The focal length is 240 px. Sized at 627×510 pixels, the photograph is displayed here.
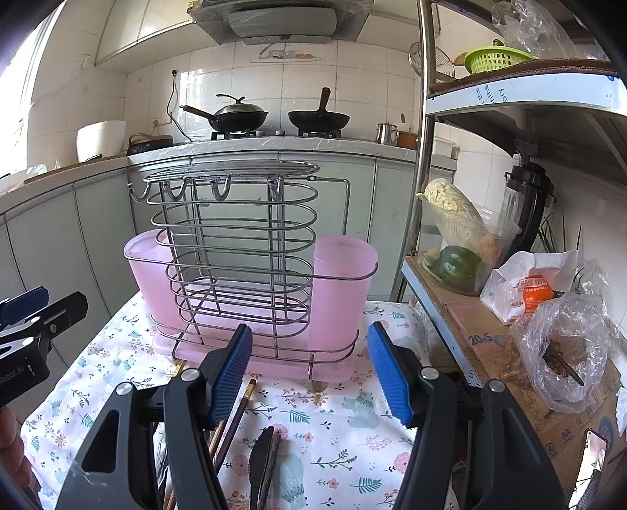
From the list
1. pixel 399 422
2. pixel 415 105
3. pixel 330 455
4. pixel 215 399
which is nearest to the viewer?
pixel 215 399

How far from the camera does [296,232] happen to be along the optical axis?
3.335ft

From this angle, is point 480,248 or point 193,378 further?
point 480,248

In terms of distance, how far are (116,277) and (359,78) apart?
173.5 cm

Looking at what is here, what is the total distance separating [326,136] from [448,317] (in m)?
1.036

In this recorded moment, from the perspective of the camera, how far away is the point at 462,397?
62 mm

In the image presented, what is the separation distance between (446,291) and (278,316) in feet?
1.039

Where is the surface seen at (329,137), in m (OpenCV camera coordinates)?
(0.084, -0.634, 1.061)

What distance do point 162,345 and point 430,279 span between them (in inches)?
18.86

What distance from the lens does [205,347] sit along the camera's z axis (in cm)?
26.2

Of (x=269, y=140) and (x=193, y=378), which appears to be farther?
(x=269, y=140)

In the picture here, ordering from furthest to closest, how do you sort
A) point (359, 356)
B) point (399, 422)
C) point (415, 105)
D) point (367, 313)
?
point (415, 105), point (367, 313), point (359, 356), point (399, 422)

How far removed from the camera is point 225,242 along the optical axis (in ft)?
3.397

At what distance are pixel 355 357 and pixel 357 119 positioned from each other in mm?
1415

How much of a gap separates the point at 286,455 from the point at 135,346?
26.4 cm

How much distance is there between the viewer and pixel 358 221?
1.003 m

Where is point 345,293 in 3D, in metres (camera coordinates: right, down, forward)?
(0.028, 0.023, 0.203)

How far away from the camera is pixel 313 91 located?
1184 mm

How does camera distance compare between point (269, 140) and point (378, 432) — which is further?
point (269, 140)

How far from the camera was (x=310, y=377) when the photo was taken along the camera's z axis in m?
0.244

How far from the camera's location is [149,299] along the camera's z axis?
0.235 metres

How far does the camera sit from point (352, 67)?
1.100 metres

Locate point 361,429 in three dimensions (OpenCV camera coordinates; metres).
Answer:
(0.051, 0.169, 0.205)
